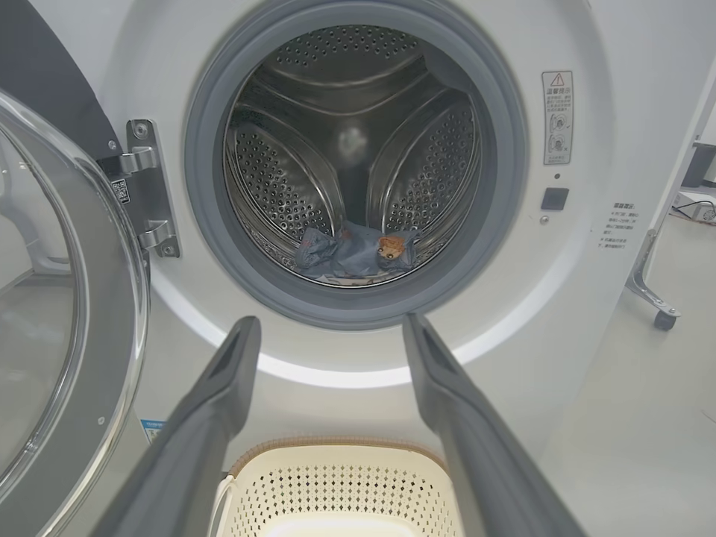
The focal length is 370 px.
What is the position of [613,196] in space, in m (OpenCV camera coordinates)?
(0.224, -0.064, 0.335)

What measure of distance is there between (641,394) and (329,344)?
0.70 metres

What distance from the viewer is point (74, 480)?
23.1 cm

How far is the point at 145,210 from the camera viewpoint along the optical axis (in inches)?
13.07

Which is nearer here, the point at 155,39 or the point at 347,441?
the point at 155,39

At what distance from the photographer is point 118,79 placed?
10.81 inches

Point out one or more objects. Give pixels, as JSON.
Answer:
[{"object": "clothes", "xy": [354, 250]}, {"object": "drum", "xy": [354, 134]}]

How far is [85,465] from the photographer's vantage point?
0.775 ft

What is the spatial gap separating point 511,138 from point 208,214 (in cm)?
27.9

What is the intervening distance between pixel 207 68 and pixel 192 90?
0.02 m

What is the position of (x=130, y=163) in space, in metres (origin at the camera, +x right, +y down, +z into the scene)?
(-0.196, -0.091, 0.294)

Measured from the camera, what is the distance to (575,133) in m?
0.32

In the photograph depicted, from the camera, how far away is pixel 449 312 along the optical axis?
0.41 metres

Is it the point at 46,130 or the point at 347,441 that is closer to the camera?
the point at 46,130

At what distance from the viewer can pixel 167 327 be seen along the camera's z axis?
0.37 meters

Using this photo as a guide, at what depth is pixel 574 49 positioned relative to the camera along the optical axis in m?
0.28

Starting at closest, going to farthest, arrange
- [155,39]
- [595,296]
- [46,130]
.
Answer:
[46,130]
[155,39]
[595,296]

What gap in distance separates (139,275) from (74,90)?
13.9cm
